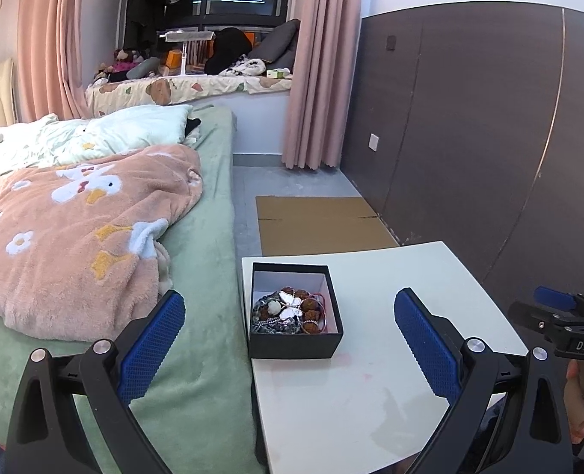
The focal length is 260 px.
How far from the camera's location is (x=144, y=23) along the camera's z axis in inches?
50.45

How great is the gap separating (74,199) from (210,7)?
2626 mm

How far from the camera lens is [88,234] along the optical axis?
12.34 inches

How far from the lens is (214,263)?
0.436 meters

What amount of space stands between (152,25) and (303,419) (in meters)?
2.473

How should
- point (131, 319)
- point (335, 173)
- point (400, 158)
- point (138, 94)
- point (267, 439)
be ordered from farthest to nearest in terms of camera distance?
point (335, 173)
point (138, 94)
point (400, 158)
point (131, 319)
point (267, 439)

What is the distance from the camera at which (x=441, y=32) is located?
2.424ft

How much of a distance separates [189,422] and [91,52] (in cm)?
239.7

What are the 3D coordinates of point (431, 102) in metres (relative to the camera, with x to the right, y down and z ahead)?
(0.622, -0.579, 0.930)

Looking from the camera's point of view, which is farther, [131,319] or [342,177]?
[342,177]

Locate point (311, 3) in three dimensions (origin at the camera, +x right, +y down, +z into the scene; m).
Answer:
(0.126, -1.389, 1.106)

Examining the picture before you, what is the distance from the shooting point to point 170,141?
735mm

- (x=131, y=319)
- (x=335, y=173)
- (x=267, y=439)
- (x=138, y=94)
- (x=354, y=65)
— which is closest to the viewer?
(x=267, y=439)

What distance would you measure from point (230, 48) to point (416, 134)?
1.551 m

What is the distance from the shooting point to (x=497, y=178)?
2.190 ft

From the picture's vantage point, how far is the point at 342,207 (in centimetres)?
153.1

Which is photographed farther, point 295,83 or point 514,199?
point 295,83

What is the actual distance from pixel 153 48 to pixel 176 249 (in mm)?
2482

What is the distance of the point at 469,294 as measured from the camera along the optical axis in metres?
0.413

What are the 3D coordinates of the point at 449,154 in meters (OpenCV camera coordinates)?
(0.640, -0.321, 0.886)

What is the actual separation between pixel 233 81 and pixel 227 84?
44 millimetres

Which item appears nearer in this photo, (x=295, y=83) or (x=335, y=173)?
(x=295, y=83)

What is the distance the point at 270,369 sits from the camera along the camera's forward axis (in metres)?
0.292
